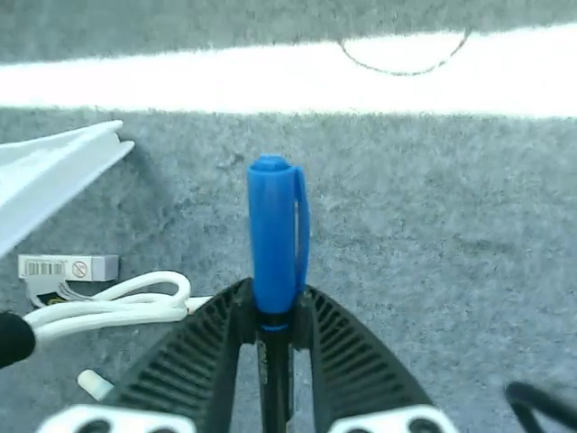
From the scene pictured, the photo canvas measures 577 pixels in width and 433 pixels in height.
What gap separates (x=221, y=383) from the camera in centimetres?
8.9

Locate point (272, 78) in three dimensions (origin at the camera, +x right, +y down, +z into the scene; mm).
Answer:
(-17, -87, 255)

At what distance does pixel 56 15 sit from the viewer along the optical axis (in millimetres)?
275

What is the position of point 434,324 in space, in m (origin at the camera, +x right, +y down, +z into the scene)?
(0.078, 0.062, 0.237)

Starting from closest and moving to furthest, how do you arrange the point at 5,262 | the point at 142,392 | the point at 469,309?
1. the point at 142,392
2. the point at 469,309
3. the point at 5,262

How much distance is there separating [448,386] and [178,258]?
18.0 cm

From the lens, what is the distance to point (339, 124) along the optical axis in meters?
0.249

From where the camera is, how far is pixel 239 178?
0.839ft

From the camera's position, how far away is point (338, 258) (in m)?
0.246

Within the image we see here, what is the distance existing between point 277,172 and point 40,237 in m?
0.241

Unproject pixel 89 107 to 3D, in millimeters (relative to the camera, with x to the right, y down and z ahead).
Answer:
(-139, -73, 271)

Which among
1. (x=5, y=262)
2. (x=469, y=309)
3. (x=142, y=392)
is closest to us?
(x=142, y=392)

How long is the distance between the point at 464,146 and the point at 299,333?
172 millimetres

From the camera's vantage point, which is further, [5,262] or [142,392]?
[5,262]

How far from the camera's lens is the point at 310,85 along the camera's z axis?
252 mm

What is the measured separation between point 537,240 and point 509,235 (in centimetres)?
1.5

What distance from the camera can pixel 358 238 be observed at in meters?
0.245

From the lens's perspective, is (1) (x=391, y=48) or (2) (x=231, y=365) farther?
(1) (x=391, y=48)

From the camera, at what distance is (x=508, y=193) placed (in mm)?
235

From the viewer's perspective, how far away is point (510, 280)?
0.764ft

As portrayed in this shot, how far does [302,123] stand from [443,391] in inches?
7.04

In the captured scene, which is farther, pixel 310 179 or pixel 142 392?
pixel 310 179
